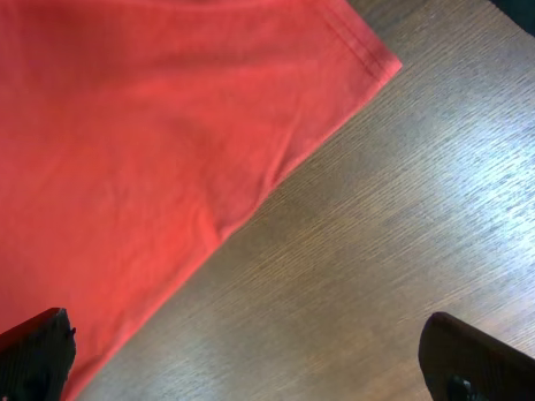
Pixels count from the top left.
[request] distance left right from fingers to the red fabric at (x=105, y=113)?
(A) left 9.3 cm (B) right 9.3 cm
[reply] (A)
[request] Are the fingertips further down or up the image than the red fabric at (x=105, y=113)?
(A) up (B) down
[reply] (B)
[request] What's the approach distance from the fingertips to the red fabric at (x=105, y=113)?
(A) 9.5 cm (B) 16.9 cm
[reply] (B)
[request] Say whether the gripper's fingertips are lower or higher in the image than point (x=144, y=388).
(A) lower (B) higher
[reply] (B)
